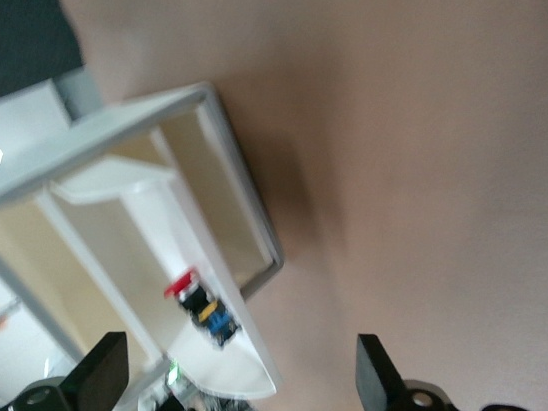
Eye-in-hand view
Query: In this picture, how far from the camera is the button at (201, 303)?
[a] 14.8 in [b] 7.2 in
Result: a
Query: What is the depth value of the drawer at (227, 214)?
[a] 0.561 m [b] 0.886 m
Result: a
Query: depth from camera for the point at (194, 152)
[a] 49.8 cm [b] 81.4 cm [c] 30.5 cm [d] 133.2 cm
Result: a
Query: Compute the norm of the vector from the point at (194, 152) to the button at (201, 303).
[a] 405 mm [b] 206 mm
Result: b
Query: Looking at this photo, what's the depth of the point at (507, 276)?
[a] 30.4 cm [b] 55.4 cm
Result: a
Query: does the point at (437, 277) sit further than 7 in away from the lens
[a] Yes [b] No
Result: a
